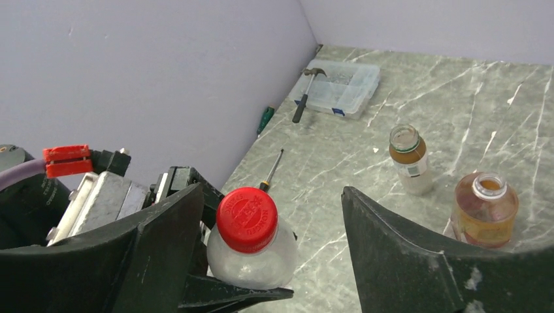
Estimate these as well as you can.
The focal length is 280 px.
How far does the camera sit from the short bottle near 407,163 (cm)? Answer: Around 42.2 cm.
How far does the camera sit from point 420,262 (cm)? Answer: Around 6.3 cm.
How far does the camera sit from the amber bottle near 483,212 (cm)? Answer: Around 32.8 cm.
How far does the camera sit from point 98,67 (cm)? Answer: Around 51.5 cm.
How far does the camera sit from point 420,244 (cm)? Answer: Around 7.2 cm.
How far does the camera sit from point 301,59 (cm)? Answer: Around 86.4 cm.
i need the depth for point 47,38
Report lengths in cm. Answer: Around 45.5 cm.
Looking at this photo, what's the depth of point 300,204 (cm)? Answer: Around 62.5 cm.
